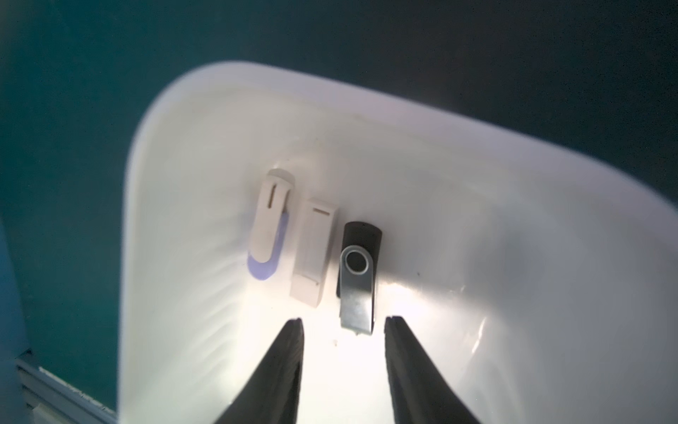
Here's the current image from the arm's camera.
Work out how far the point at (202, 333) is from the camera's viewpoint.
Depth: 13.7 centimetres.
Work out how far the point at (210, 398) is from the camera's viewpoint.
Depth: 15.9 centimetres.
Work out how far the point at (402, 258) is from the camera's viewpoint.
Depth: 11.9 centimetres.
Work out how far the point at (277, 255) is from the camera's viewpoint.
Depth: 13.8 centimetres.
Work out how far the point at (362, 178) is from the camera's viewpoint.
Depth: 11.9 centimetres.
